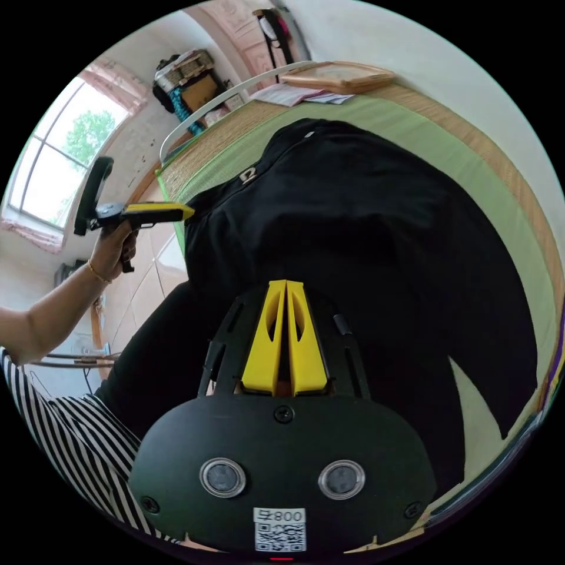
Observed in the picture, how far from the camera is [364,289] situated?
0.751ft

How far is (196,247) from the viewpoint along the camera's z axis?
32.3cm

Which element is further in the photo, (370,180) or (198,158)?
(198,158)

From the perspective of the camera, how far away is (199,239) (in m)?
0.324

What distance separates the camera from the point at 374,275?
0.228 meters

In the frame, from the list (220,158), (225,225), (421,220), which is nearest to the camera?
(421,220)

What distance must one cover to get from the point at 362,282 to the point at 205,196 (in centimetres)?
39.6

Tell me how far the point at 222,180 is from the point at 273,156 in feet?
0.547

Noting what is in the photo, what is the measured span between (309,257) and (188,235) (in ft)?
0.944

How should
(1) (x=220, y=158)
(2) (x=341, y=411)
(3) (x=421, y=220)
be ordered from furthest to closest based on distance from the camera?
(1) (x=220, y=158) → (3) (x=421, y=220) → (2) (x=341, y=411)

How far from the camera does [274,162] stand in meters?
0.321

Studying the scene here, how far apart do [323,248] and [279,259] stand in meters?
0.073

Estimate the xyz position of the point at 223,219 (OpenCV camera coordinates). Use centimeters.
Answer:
(-13.2, -14.5, 31.8)

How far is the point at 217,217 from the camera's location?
0.323 m

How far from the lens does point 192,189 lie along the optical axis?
1.413 feet

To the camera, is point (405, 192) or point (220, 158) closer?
point (405, 192)

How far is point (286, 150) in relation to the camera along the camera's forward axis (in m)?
0.316

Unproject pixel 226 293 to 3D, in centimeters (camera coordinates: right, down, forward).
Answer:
(-10.8, 0.9, 29.0)

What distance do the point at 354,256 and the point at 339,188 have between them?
0.137 metres

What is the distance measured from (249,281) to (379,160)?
36.0 cm

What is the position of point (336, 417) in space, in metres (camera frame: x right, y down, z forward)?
(0.017, 0.043, 0.044)

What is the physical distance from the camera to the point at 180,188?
18.07 inches

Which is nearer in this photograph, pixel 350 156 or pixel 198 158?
pixel 350 156
